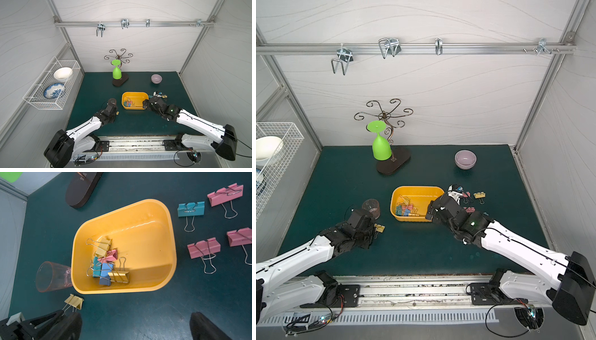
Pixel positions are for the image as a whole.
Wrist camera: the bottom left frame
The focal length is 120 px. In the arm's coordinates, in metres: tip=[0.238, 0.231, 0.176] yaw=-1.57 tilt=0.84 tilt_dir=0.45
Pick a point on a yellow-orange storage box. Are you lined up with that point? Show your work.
Yellow-orange storage box: at (143, 232)
Spot straight below the gripper: (168, 301)
Offset right in the picture ~ -0.050 m
Offset up in the picture ~ 0.150 m
Picture right, in the arm's axes = (cos(yaw), sin(yaw)) = (cos(-1.57), sin(-1.57)) = (0.001, -1.000)
Picture up, in the arm's axes = (-sin(yaw), cos(yaw)) = (1.000, 0.001)
Move = offset right * picture right + offset up * picture up = -0.050 * (0.001, -1.000) + 0.150 * (1.000, 0.001) = (0.150, 0.050) m
New position = tip + move = (0.238, 0.231) + (0.150, 0.050) = (0.388, 0.281) m
Length of the move = sqrt(0.150**2 + 0.050**2) = 0.158 m
Lined up (within 0.02 m)? 0.158 >= 0.02, so no
